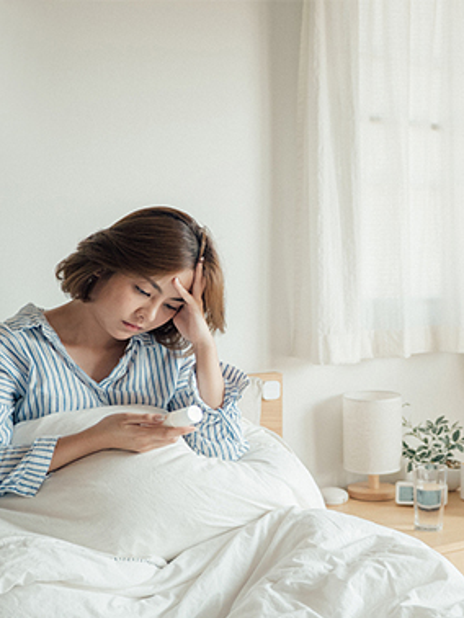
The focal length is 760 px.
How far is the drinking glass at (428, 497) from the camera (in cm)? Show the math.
Opposite edges: (430, 463), (430, 531)
Physical size ≈ 18.3 cm
Apparent size = 531 - 463 = 68 px
Depth = focal length * physical size / apparent size = 760 * 18.3 / 68 = 204.5 cm
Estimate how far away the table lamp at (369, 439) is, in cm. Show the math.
Opposite edges: (372, 391), (372, 501)
Physical size ≈ 33.8 cm
Apparent size = 501 - 391 = 110 px
Depth = focal length * physical size / apparent size = 760 * 33.8 / 110 = 233.5 cm
